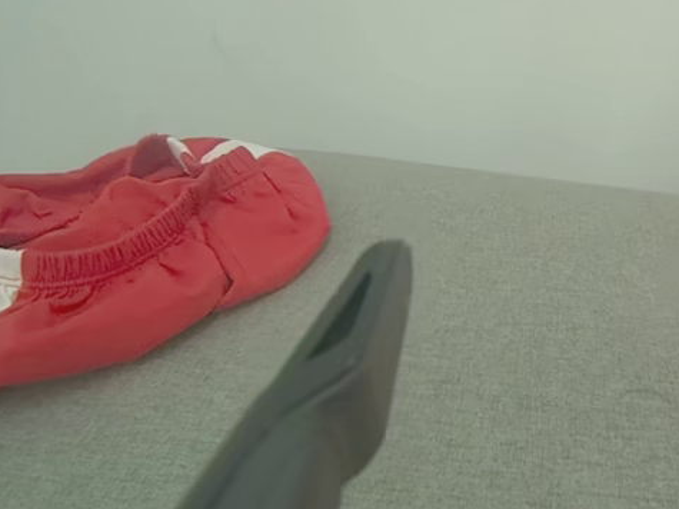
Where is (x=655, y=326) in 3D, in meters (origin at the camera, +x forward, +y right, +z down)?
(0.319, 0.151, 0.037)

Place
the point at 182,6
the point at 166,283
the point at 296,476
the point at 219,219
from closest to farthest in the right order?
the point at 296,476, the point at 166,283, the point at 219,219, the point at 182,6

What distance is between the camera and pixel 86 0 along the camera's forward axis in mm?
730

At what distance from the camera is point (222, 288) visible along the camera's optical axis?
35.2cm

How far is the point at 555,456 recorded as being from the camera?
10.36 inches

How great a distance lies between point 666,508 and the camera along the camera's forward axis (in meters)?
0.238

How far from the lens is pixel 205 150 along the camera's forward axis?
473mm

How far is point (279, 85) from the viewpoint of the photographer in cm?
71.1

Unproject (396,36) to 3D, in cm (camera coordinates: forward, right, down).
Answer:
(65.1, 5.1, -20.4)

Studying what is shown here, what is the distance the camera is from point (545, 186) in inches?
18.64

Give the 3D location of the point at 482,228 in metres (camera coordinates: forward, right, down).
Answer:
(0.417, 0.084, -0.015)

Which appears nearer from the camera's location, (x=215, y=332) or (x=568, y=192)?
(x=215, y=332)

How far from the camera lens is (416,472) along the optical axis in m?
0.266

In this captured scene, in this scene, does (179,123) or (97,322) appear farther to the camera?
(179,123)

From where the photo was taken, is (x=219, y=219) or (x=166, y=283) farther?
(x=219, y=219)

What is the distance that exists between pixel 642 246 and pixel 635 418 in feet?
0.481

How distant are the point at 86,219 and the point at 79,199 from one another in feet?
0.257

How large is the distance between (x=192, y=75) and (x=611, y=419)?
0.581 metres

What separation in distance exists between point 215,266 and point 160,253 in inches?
1.16

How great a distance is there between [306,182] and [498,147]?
0.985 ft

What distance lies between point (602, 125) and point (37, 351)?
51.0 centimetres

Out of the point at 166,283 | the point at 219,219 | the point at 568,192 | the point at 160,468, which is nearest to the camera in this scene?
the point at 160,468

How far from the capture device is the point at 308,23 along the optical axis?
0.671 meters
